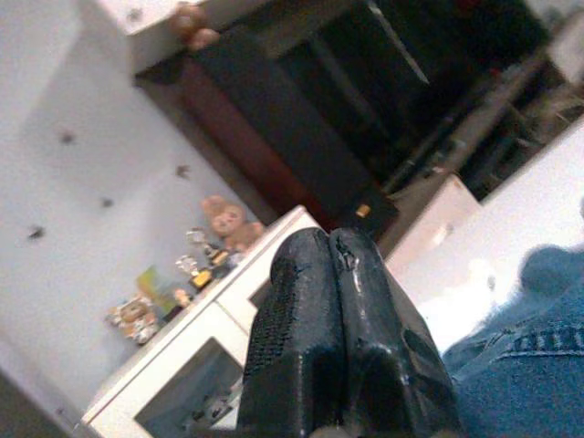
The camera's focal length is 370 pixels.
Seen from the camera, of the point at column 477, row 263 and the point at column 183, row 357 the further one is the point at column 183, row 357.
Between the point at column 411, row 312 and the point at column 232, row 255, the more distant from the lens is the point at column 232, row 255.
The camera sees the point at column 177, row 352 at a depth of 883 millimetres.
